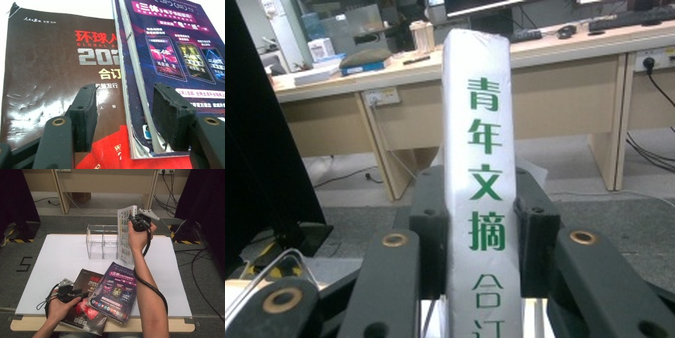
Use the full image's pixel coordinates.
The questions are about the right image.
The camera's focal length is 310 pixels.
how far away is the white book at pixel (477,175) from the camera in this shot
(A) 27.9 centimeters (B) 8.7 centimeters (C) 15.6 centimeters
B
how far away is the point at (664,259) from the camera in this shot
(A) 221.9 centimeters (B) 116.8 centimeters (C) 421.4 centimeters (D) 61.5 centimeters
B
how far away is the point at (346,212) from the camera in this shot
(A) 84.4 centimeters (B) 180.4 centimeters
B
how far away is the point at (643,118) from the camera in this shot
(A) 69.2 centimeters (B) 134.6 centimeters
B
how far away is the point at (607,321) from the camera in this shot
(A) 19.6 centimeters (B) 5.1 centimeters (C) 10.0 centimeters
B
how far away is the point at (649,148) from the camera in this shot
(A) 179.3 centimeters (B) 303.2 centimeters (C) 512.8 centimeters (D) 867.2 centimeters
A
